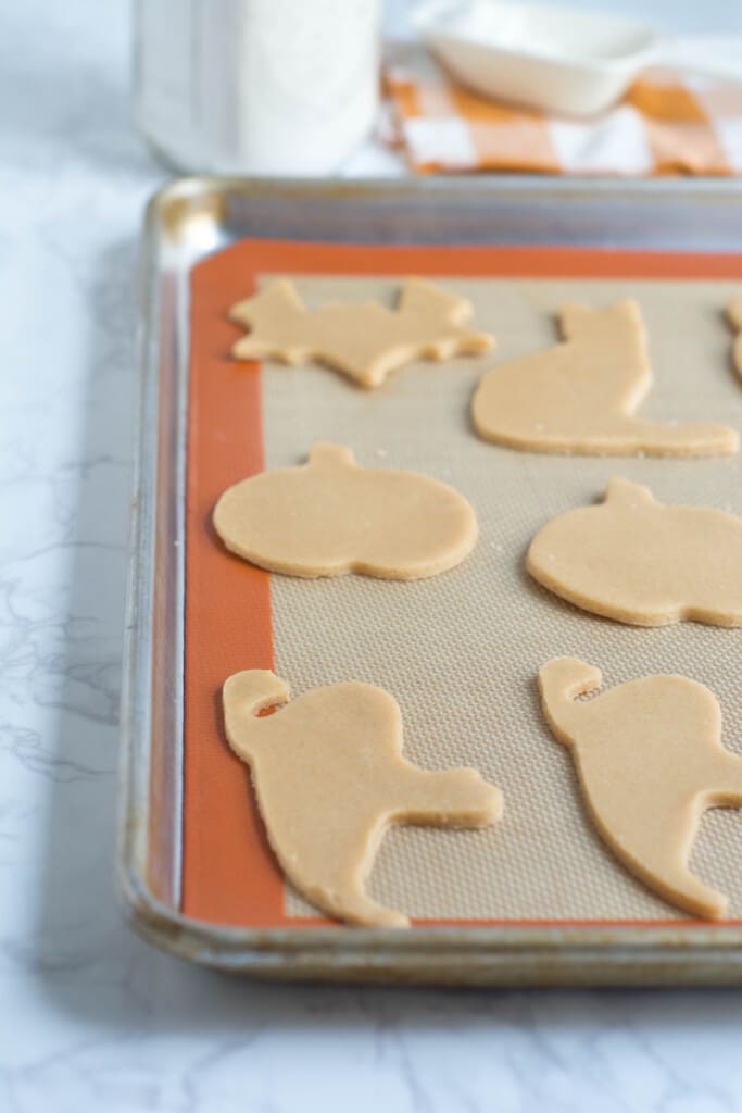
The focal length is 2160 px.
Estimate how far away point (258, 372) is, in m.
0.73
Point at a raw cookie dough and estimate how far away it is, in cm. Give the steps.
Location: (341, 786)
Endpoints: (228, 679), (409, 922)
Size in the image = √((409 − 228)² + (922 − 679)²) = 303 px
Real size ≈ 7.9 cm
Depth = focal length × real size ÷ size in the image = 2160 × 7.9 ÷ 303 = 56.3 cm
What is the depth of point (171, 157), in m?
0.87
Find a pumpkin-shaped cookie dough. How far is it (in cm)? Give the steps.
Location: (344, 520)
Endpoints: (214, 511), (476, 528)
Size in the image = √((476 − 214)² + (528 − 511)²) = 263 px
Real size ≈ 8.0 cm
Depth = focal length × real size ÷ size in the image = 2160 × 8.0 ÷ 263 = 65.7 cm
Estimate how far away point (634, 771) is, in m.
0.57
